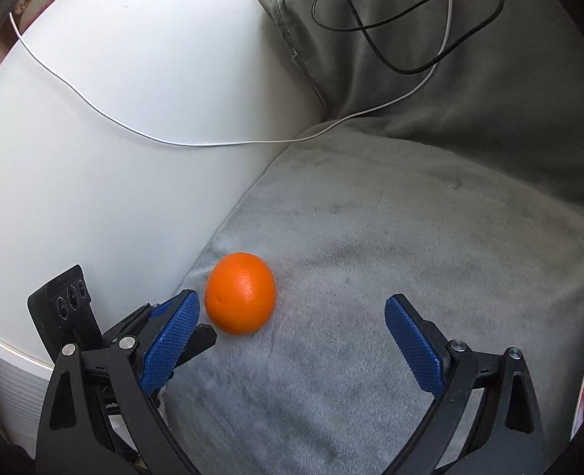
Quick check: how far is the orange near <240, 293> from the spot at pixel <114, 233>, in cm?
16.9 cm.
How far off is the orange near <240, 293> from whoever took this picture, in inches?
7.1 in.
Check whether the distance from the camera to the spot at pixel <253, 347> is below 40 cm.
Yes.
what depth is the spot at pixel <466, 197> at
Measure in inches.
6.5 in.
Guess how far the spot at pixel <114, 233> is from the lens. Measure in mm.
211 mm.
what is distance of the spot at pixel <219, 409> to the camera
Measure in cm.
17.3 cm.
